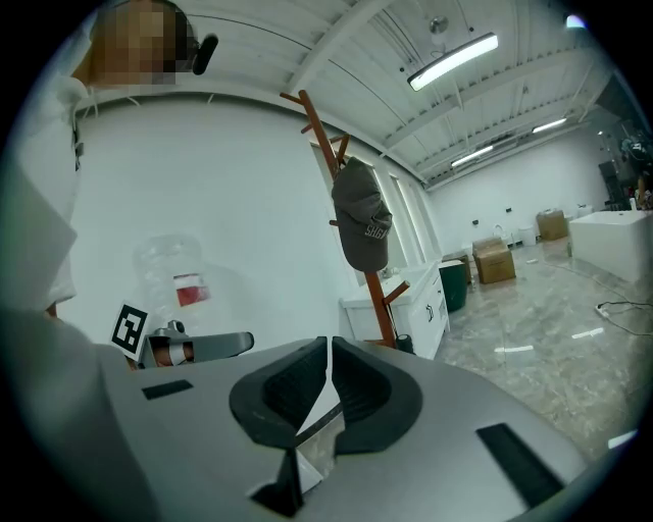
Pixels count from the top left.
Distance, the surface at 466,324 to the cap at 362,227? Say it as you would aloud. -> one thousand nine hundred fifty-five millimetres
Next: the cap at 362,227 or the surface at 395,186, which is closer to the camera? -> the cap at 362,227
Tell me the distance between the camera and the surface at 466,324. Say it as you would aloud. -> one thousand three hundred twelve millimetres
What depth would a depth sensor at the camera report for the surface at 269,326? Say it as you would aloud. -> seven hundred seventy-two millimetres
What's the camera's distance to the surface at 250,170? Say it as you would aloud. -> nine hundred six millimetres
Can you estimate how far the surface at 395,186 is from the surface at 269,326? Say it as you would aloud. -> three thousand four hundred twenty-one millimetres
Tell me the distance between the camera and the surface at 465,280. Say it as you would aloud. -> one thousand six hundred six millimetres
